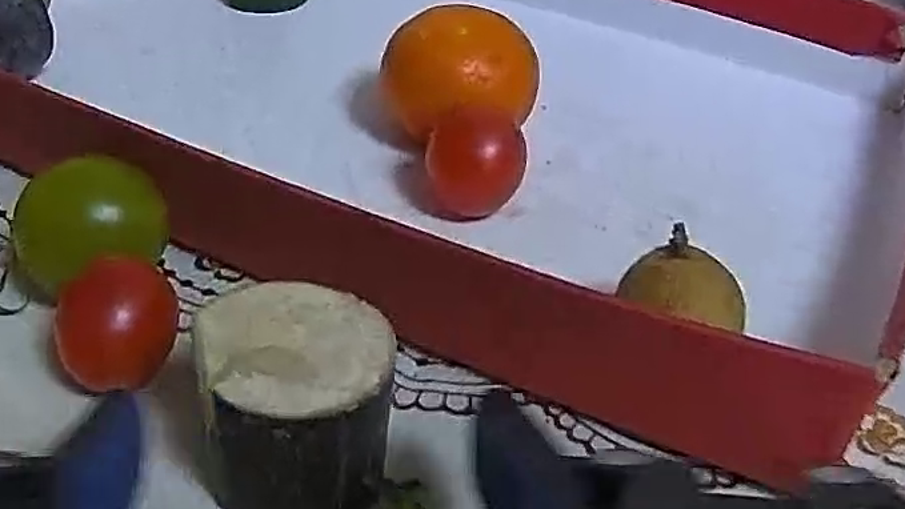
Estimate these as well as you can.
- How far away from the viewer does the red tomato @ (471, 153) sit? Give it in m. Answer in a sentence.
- Looking through the camera, the red tomato @ (471, 153) is about 0.241 meters away.
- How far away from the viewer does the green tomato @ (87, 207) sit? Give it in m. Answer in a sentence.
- Looking through the camera, the green tomato @ (87, 207) is about 0.212 meters away.
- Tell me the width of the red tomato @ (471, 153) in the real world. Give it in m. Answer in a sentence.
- A gripper closing on the red tomato @ (471, 153) needs an opening of about 0.025 meters.
